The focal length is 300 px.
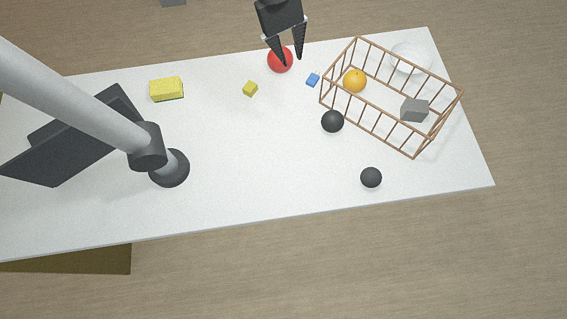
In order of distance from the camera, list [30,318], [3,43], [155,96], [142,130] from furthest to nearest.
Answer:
[30,318], [155,96], [142,130], [3,43]

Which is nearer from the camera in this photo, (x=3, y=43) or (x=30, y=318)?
(x=3, y=43)

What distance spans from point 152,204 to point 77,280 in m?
1.166

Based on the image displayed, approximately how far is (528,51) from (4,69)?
2671mm

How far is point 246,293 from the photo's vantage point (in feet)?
4.981

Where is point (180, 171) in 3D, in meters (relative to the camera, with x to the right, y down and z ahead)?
(-0.281, 0.032, 0.812)

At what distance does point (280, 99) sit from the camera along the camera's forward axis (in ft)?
3.043

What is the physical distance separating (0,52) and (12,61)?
0.051 feet

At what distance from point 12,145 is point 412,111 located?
1.184 metres

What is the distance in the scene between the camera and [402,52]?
0.968 meters

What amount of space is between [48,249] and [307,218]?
1.150 meters

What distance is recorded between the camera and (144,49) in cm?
213.8

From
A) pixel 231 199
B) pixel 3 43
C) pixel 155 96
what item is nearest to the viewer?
pixel 3 43

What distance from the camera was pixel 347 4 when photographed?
2234 millimetres

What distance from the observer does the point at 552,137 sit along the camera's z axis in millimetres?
1781

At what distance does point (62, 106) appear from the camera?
0.470 m

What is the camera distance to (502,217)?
1.617m

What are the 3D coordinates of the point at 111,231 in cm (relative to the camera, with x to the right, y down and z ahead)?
(-45.7, 19.3, 79.2)

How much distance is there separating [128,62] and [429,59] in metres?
1.974

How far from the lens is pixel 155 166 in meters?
0.711

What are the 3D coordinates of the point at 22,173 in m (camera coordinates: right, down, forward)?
(-0.622, 0.032, 0.710)

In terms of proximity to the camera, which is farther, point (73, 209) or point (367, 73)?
point (367, 73)

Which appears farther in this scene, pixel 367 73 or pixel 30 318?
pixel 30 318
